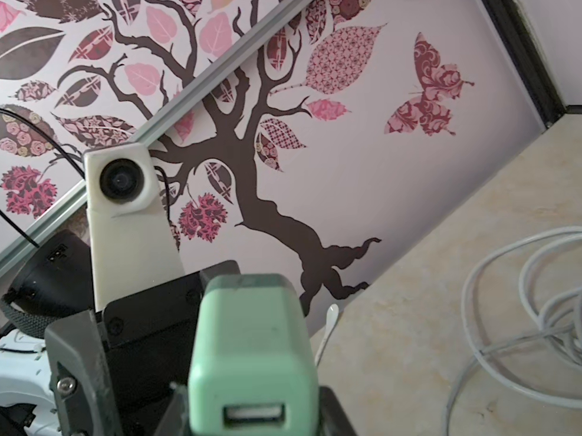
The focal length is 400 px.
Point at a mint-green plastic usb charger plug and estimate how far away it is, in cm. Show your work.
Location: (253, 376)
Opposite edges: (190, 414), (318, 414)
Apparent size = 318 - 190 = 128 px
Physical size ≈ 2.5 cm
Distance = focal length · physical size / apparent size = 400 · 2.5 / 128 = 7.8 cm
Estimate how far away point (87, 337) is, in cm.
16.2
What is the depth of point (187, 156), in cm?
68.4
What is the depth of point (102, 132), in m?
0.652
